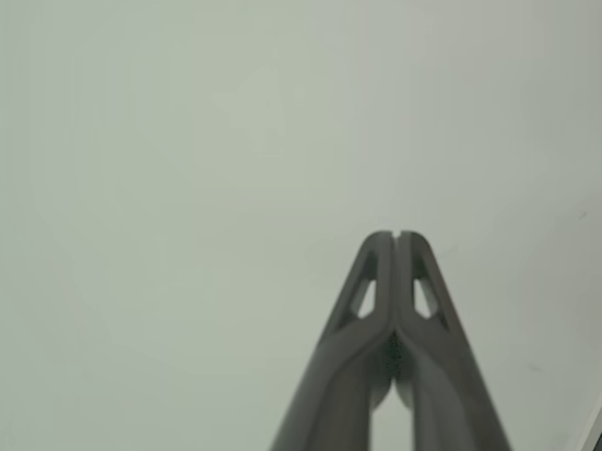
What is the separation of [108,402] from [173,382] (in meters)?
0.111

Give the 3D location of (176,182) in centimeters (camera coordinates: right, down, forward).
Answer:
(-14.1, -5.0, 65.1)

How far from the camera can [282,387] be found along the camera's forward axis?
81.5 centimetres

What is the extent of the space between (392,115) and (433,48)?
84 millimetres

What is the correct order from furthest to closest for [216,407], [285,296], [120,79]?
[216,407]
[285,296]
[120,79]

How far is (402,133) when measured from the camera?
0.587 m

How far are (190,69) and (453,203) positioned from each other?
0.328m

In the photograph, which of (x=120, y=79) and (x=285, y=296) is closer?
(x=120, y=79)

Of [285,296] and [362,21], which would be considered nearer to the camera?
[362,21]

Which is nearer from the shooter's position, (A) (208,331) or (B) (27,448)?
(A) (208,331)

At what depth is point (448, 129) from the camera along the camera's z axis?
57.8 centimetres

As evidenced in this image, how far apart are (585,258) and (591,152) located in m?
0.158

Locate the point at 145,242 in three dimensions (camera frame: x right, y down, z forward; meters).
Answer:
(-0.188, 0.021, 0.704)

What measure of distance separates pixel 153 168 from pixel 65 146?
0.310 ft

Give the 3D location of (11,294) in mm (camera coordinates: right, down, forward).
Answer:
(-371, 89, 766)

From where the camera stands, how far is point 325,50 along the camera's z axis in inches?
21.53

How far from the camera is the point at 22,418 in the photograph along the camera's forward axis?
0.906 meters

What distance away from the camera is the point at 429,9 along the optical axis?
512mm

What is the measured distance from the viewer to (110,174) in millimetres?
655

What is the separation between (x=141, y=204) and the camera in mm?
673

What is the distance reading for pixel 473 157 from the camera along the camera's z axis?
1.944ft

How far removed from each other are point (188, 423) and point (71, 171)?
1.461ft

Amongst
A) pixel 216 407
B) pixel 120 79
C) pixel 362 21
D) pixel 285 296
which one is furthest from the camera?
pixel 216 407
